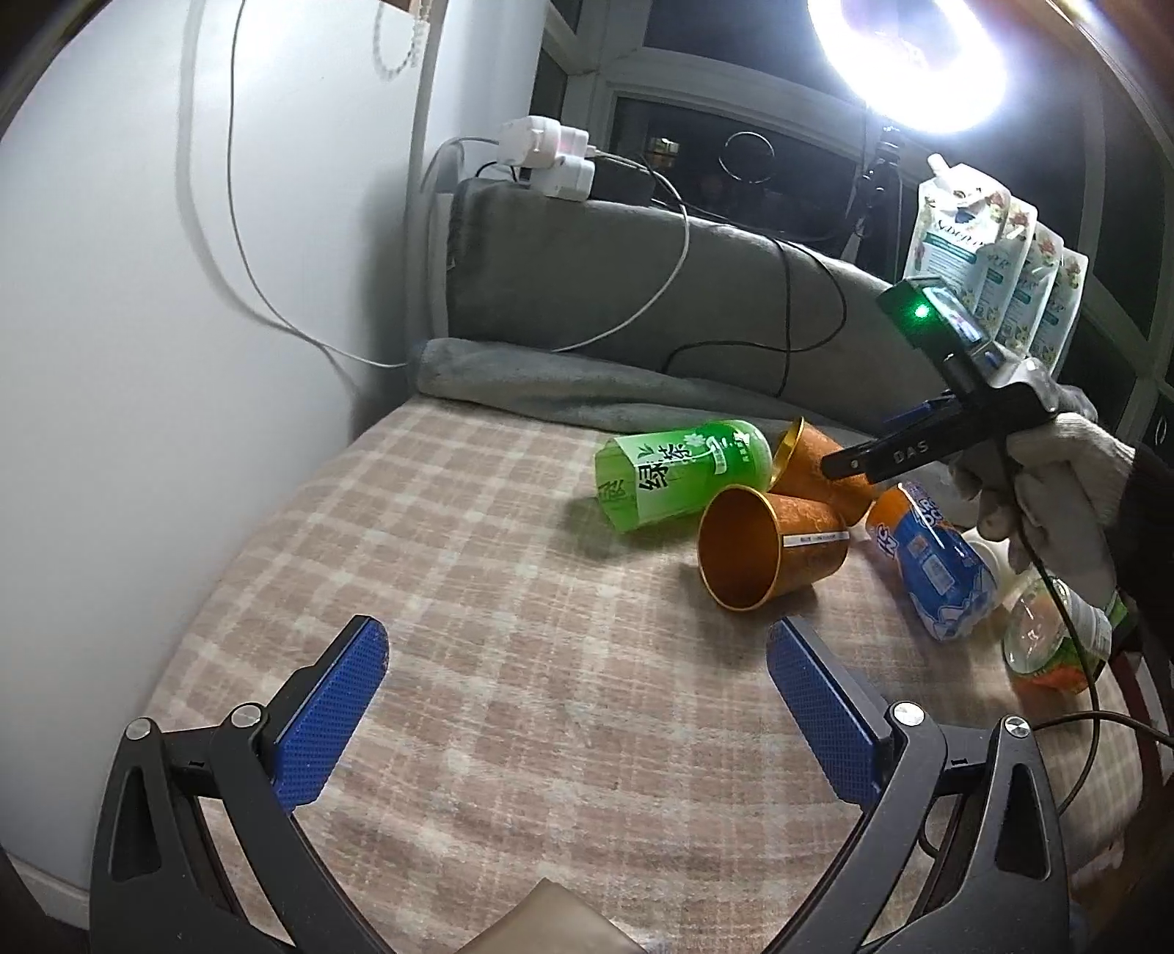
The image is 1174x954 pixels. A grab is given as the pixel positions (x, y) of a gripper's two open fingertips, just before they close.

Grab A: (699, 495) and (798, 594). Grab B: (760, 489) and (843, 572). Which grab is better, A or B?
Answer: A

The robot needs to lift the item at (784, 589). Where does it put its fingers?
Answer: [[704, 493], [797, 594]]

